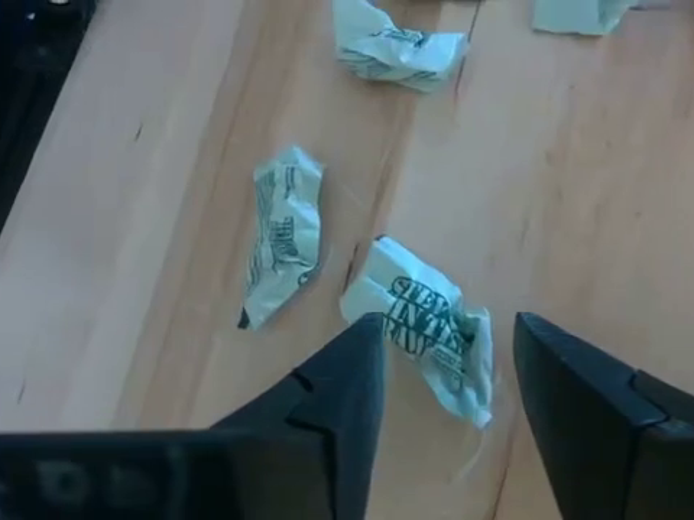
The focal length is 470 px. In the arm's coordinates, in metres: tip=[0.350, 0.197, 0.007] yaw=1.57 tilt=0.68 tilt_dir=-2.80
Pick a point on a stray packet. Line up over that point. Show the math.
Stray packet: at (441, 331)
Spot straight below the gripper: (463, 340)
Error right in the picture ≈ -0.005 m
Error up in the picture ≈ 0.002 m
Picture right, in the arm's axes = (cos(yaw), sin(yaw)) = (cos(1.57), sin(1.57)) = (0.001, 1.000)
Picture up, in the arm's axes = (-sin(yaw), cos(yaw)) = (-1.000, 0.001)
Move = error right × picture right + error up × picture up = -0.005 × (0.001, 1.000) + 0.002 × (-1.000, 0.001) = (-0.002, -0.005) m
Goal = tip + move = (0.350, 0.197) + (-0.002, -0.005) = (0.348, 0.192) m
Distance to move = √((-0.002)² + (-0.005)²) = 0.005 m
Lined up already (within 0.02 m)? 0.005 < 0.02, so yes
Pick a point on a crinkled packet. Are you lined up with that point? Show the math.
Crinkled packet: at (386, 52)
Spot straight below the gripper: (463, 340)
Error right in the picture ≈ -0.019 m
Error up in the picture ≈ 0.081 m
Picture right, in the arm's axes = (cos(yaw), sin(yaw)) = (cos(1.57), sin(1.57)) = (0.001, 1.000)
Picture up, in the arm's axes = (-sin(yaw), cos(yaw)) = (-1.000, 0.001)
Move = error right × picture right + error up × picture up = -0.019 × (0.001, 1.000) + 0.081 × (-1.000, 0.001) = (-0.081, -0.019) m
Goal = tip + move = (0.350, 0.197) + (-0.081, -0.019) = (0.269, 0.178) m
Distance to move = √((-0.081)² + (-0.019)²) = 0.083 m
Lined up (within 0.02 m)? 0.083 ≥ 0.02, so no
